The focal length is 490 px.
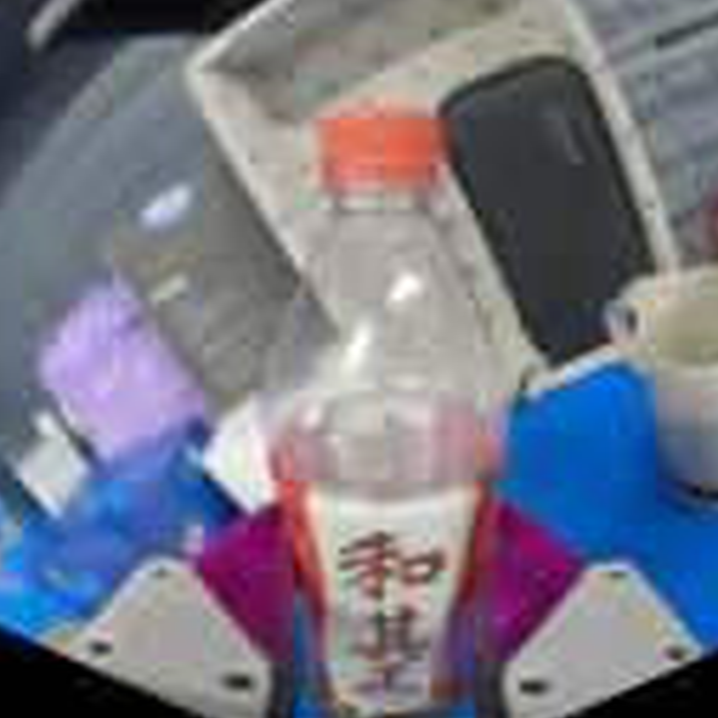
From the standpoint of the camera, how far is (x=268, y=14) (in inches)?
12.91

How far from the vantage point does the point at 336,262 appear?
9.5 cm

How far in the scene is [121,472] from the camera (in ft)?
1.898

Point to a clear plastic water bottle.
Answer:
(381,375)

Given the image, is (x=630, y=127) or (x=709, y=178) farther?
(x=709, y=178)

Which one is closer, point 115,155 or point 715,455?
point 715,455

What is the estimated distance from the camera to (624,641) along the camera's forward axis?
2.67 inches

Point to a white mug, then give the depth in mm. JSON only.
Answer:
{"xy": [709, 375], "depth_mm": 209}

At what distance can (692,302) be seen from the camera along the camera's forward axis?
26.7cm

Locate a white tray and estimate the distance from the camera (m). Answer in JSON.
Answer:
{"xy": [319, 65], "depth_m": 0.430}

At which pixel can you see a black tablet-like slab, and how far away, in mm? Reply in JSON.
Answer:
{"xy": [545, 178], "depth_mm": 369}

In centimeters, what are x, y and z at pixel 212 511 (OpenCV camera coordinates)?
(-17.3, 18.3, 54.6)

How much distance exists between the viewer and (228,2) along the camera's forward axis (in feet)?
1.713

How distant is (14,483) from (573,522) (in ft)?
4.970

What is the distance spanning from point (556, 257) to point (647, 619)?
0.383 meters

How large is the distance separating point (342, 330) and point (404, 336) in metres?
0.012

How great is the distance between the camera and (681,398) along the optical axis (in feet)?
0.756

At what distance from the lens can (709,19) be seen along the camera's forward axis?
327mm

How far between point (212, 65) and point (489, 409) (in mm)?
412

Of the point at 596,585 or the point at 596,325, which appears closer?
the point at 596,585

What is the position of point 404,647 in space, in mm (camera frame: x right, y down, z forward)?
(11, 77, 114)
